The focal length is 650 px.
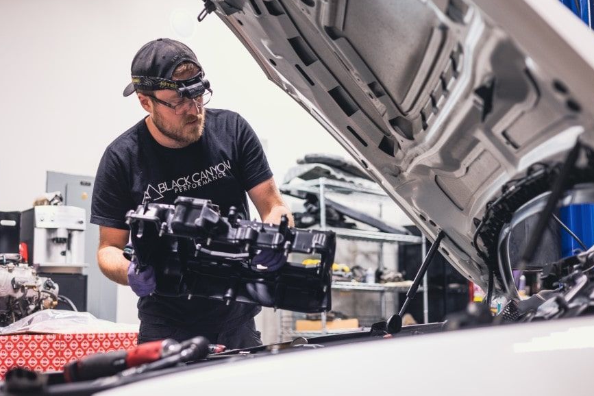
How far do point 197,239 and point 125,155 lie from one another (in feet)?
2.72

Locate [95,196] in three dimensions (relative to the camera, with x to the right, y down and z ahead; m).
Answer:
(-0.69, 0.00, 2.23)

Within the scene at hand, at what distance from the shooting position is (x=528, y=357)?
3.02 ft

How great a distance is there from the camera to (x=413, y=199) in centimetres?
170

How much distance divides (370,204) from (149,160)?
4852 mm

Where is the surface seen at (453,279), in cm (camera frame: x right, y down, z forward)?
(142, 74, 592)

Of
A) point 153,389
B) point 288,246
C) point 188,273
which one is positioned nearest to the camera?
point 153,389

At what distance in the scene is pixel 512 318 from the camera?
61.4 inches

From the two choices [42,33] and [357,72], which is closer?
[357,72]

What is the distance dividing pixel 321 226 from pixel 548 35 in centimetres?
466

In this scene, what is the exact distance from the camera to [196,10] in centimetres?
628

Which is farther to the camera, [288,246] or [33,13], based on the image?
[33,13]

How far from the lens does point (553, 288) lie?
5.59 ft

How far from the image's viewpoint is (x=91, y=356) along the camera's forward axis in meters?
1.09

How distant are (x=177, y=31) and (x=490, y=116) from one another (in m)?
5.38

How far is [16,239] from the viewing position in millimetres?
3815

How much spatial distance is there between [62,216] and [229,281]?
8.77 feet

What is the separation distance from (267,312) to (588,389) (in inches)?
202

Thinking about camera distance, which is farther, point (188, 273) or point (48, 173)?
point (48, 173)

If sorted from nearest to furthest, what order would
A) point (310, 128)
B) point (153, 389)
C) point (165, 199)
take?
point (153, 389) < point (165, 199) < point (310, 128)

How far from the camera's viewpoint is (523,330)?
0.96m

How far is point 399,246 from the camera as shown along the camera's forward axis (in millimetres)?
6542

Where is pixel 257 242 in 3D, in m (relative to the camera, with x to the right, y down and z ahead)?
(-0.09, 0.10, 1.42)
